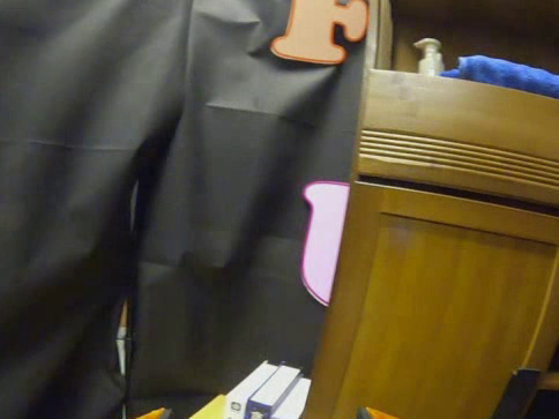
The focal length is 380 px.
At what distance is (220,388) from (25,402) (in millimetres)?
464

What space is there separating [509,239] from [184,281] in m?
0.588

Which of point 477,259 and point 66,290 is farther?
point 66,290

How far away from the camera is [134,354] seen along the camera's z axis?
659 millimetres

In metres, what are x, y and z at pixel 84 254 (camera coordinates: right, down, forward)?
(-0.320, 0.079, 0.544)

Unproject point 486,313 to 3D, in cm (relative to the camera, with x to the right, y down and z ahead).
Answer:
(22.1, 12.0, 33.3)

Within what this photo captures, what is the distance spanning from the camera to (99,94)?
570mm

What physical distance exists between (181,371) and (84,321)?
0.267 m

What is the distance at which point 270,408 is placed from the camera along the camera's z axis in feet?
1.300

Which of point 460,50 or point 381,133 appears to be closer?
point 381,133

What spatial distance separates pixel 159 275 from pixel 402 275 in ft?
1.601

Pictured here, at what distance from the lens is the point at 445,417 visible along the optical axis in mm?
339

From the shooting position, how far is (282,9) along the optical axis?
847mm

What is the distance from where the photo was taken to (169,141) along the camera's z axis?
0.718 metres

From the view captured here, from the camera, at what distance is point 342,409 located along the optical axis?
1.231ft

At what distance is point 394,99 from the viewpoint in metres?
0.379

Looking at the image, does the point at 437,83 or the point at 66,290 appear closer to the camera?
the point at 437,83
